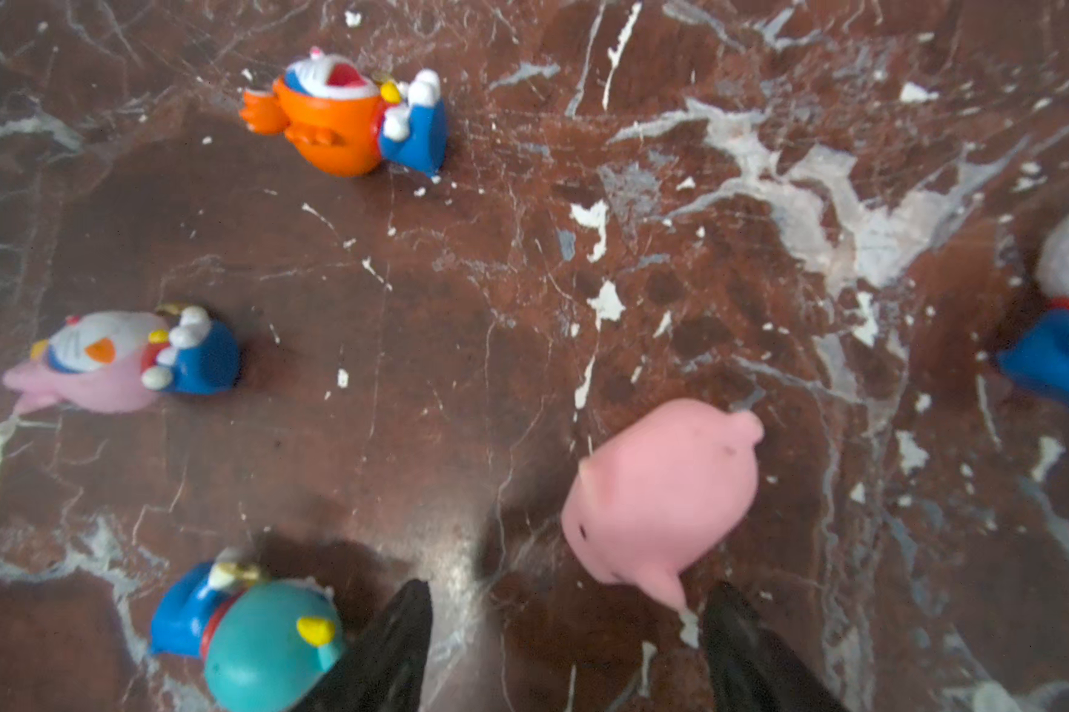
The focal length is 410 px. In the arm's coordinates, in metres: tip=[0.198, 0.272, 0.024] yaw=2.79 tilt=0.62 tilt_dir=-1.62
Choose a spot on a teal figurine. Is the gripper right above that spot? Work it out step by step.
Teal figurine: pixel (266, 648)
Spot straight below the gripper: (569, 574)
Gap right in the image ≈ -0.070 m
Gap up in the image ≈ -0.013 m
Image right, in the arm's axes = (cos(yaw), sin(yaw)) = (cos(2.79), sin(2.79)) = (-0.939, 0.344)
Image up, in the arm's axes = (-sin(yaw), cos(yaw)) = (-0.344, -0.939)
Move = gap right × image right + gap up × image up = -0.070 × (-0.939, 0.344) + (-0.013) × (-0.344, -0.939) = (0.070, -0.012) m
Target = tip + move = (0.198, 0.272) + (0.070, -0.012) = (0.268, 0.260) m
Distance to move = √(0.070² + (-0.012)²) = 0.071 m
Lined up (within 0.02 m)? 0.071 ≥ 0.02, so no
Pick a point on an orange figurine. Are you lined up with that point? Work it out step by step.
Orange figurine: pixel (341, 120)
Spot straight below the gripper: (569, 574)
Gap right in the image ≈ -0.055 m
Gap up in the image ≈ 0.112 m
Image right, in the arm's axes = (cos(yaw), sin(yaw)) = (cos(2.79), sin(2.79)) = (-0.939, 0.344)
Image up, in the arm's axes = (-sin(yaw), cos(yaw)) = (-0.344, -0.939)
Move = gap right × image right + gap up × image up = -0.055 × (-0.939, 0.344) + 0.112 × (-0.344, -0.939) = (0.013, -0.124) m
Target = tip + move = (0.198, 0.272) + (0.013, -0.124) = (0.211, 0.148) m
Distance to move = √(0.013² + (-0.124)²) = 0.125 m
Lined up (within 0.02 m)? 0.125 ≥ 0.02, so no
